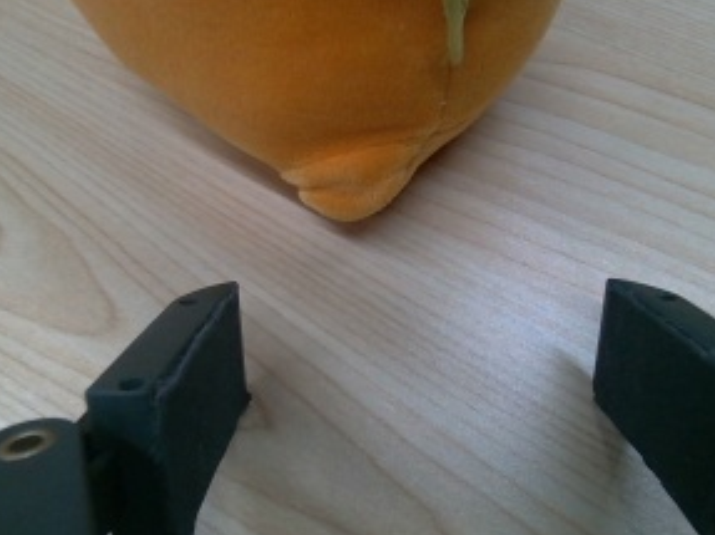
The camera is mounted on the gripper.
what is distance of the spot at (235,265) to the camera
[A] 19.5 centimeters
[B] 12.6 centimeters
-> B
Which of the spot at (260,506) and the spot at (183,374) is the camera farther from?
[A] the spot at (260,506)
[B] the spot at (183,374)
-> A
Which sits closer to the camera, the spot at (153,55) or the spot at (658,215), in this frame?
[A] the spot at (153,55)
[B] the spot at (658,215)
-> A
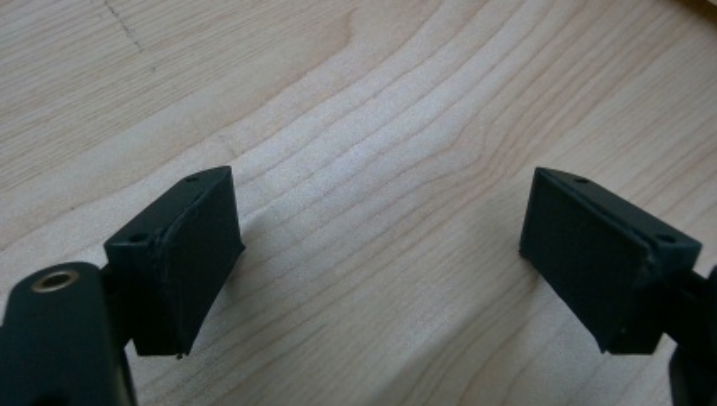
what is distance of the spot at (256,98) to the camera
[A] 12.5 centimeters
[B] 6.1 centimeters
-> A
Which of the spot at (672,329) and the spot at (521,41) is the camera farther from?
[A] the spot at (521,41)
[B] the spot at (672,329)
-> A
